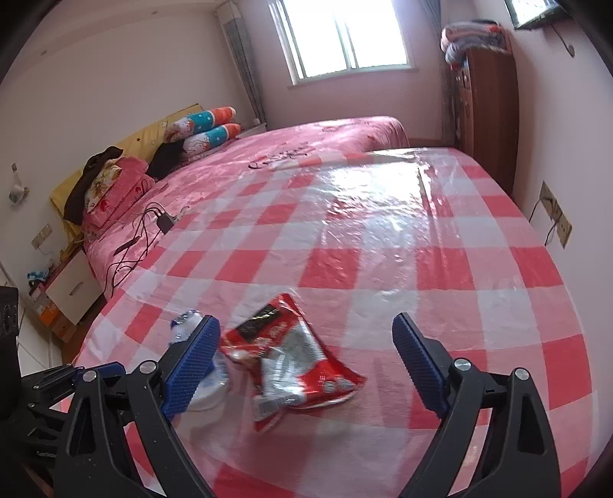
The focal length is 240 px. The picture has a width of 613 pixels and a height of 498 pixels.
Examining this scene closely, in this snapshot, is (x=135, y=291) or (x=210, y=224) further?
(x=210, y=224)

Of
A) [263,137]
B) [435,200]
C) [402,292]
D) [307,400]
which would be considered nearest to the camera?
[307,400]

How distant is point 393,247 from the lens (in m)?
0.236

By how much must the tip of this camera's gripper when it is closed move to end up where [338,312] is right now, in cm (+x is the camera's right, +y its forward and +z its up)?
(2.4, 6.4, -1.2)

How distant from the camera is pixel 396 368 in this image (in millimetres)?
142

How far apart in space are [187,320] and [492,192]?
0.419m

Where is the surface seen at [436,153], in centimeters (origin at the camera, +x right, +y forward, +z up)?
(25.7, 39.6, 20.4)

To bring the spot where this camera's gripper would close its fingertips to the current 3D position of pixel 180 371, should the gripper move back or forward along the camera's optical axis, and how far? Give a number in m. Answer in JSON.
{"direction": "back", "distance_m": 0.060}

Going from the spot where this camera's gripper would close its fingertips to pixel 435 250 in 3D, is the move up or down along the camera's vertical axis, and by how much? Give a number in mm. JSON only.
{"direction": "up", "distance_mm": 40}

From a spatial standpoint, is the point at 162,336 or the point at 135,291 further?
the point at 135,291

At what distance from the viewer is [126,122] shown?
1.523 meters

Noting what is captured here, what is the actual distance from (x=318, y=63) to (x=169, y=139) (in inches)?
73.66

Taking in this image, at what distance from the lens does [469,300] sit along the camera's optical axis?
161mm

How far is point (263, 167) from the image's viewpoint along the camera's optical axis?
2.960 ft

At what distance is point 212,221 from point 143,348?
265 mm

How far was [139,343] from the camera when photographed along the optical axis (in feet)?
0.699

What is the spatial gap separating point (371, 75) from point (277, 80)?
3.908ft

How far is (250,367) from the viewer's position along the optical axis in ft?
0.505

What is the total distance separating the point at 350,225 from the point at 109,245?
1232 millimetres

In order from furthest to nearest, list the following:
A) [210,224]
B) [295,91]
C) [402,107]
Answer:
1. [295,91]
2. [402,107]
3. [210,224]

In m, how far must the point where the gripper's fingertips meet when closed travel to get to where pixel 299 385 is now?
0.044

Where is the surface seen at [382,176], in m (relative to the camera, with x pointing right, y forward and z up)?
(0.123, 0.371, 0.130)

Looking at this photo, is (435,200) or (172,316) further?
(435,200)

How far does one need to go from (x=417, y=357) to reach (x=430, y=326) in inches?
3.50

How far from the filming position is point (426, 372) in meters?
0.073

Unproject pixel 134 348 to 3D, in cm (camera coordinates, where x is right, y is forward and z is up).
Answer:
(-21.1, 21.0, -11.3)

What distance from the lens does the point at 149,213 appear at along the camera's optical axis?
1.032 metres
